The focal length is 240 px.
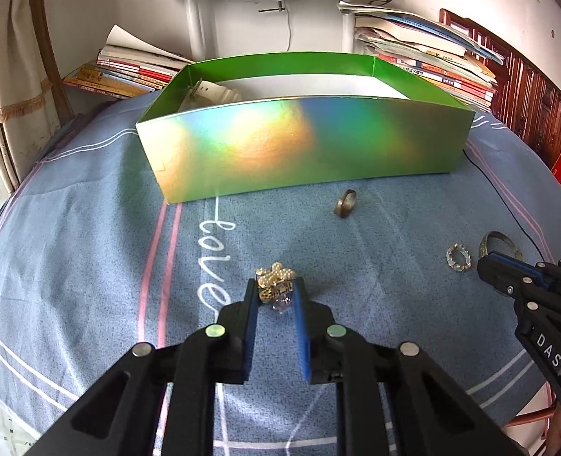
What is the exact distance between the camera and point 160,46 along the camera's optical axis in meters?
0.412

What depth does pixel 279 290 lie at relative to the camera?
0.393 feet

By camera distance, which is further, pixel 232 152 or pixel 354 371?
pixel 232 152

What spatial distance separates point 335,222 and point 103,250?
0.572ft

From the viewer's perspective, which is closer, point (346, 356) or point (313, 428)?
point (346, 356)

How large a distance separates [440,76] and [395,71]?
22.7 centimetres

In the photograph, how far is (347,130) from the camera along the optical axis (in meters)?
0.150

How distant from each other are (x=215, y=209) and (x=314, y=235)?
74mm

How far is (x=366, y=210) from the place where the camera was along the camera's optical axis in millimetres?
169

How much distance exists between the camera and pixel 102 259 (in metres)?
0.142

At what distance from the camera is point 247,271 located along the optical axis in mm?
140

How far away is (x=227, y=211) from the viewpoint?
0.171 m

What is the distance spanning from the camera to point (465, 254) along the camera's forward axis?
0.451 feet

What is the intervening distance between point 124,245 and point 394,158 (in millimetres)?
220

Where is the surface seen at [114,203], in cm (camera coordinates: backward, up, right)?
(-17.7, 2.2, -14.7)

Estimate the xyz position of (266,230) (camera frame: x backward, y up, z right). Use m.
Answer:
(-0.159, -0.002, -0.009)

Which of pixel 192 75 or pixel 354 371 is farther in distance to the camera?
pixel 192 75

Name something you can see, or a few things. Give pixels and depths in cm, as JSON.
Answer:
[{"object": "green box", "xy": [305, 148], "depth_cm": 15.7}, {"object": "gold pearl brooch", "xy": [275, 279], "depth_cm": 12.2}]
